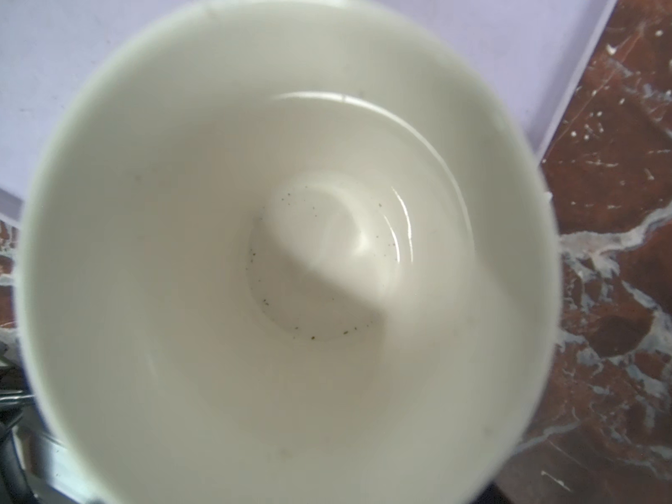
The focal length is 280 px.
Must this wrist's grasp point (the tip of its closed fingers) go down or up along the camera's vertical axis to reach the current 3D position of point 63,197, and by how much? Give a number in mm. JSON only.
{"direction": "up", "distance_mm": 60}

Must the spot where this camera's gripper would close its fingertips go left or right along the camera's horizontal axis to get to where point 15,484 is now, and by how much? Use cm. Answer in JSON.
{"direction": "left", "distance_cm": 14.9}

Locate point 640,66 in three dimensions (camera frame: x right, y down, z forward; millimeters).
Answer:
(134, -77, 127)

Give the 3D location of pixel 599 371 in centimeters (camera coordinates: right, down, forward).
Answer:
(12.2, 5.2, 13.1)

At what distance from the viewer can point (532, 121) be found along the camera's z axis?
124 millimetres

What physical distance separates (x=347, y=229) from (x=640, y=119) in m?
0.139

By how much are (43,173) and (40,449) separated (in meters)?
0.176

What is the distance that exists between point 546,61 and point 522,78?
0.038ft

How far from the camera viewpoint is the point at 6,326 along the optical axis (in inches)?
5.55

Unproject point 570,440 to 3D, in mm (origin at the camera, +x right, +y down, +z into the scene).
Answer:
(109, 82, 133)

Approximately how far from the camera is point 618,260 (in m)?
0.130

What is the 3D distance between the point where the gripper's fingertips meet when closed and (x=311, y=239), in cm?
6.1

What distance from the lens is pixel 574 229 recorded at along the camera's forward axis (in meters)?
0.130

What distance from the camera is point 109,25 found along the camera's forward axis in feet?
0.432

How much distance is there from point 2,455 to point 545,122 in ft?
0.899

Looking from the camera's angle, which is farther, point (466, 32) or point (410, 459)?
point (466, 32)

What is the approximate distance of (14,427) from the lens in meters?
0.135

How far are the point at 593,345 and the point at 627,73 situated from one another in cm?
11.5

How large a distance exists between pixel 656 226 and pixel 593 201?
0.029 m

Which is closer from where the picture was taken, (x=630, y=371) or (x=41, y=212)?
(x=41, y=212)

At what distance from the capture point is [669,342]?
0.426 ft

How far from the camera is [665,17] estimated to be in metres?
0.126

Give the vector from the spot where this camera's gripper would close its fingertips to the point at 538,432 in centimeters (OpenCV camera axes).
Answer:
(9.7, 2.8, 3.9)

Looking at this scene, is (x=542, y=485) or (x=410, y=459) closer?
(x=410, y=459)

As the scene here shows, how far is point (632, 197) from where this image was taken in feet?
0.422
